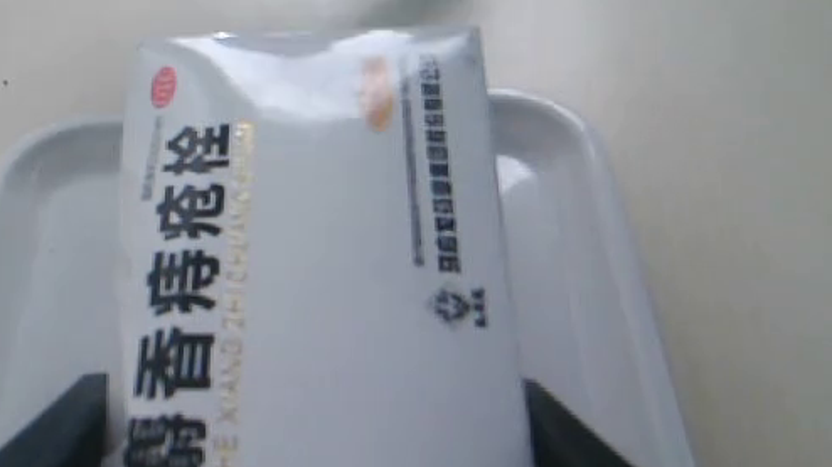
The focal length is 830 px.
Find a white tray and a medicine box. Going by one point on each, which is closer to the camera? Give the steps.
White tray: at (9, 272), depth ~ 25.7 cm
Medicine box: at (312, 370), depth ~ 9.8 cm
Depths: 9.8 < 25.7
Closer: medicine box
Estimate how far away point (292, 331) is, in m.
0.10
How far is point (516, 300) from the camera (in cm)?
23.3
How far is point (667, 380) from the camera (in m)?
0.21
